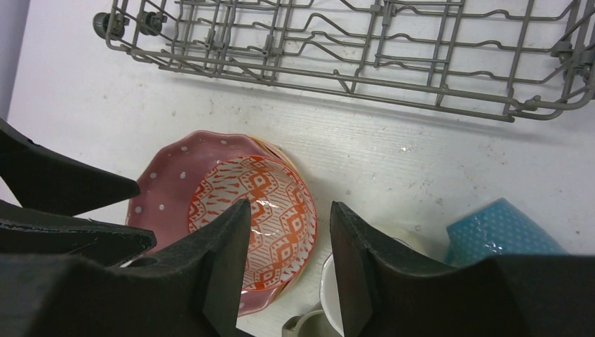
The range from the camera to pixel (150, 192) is 13.4 inches.
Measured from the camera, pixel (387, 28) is 12.8 inches away.
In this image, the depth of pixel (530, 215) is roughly 10.8 inches.
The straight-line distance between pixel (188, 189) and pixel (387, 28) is 11.0 inches.
